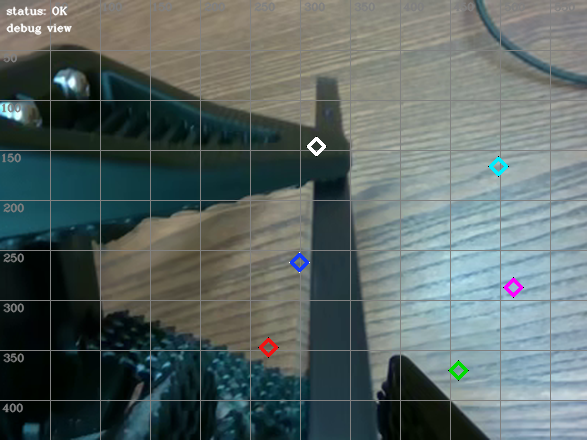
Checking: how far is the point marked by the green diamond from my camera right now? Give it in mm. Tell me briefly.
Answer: Depth: 250 mm.
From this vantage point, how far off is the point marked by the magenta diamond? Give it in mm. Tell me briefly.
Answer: The camera is 255 mm from the point marked by the magenta diamond.
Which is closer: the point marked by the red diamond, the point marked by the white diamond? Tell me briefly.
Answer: Should be the point marked by the white diamond.
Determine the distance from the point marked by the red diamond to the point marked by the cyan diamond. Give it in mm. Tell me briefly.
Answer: My estimate is 174 mm.
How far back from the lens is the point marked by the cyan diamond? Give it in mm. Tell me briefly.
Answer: I'd say 278 mm.
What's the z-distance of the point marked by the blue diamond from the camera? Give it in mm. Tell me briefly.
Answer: Somewhere near 293 mm.
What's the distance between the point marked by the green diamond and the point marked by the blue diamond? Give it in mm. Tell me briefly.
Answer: Roughly 108 mm in a straight line.
